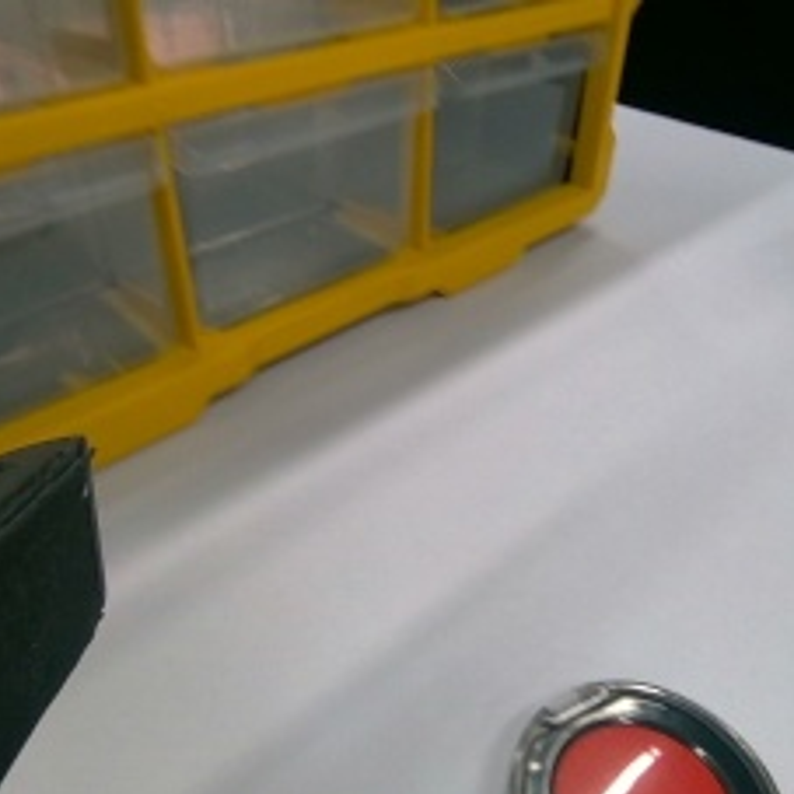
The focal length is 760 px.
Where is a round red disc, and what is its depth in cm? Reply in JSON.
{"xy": [638, 792], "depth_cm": 17.7}
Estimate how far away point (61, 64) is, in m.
0.211
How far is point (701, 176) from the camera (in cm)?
48.8
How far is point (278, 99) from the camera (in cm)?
25.8
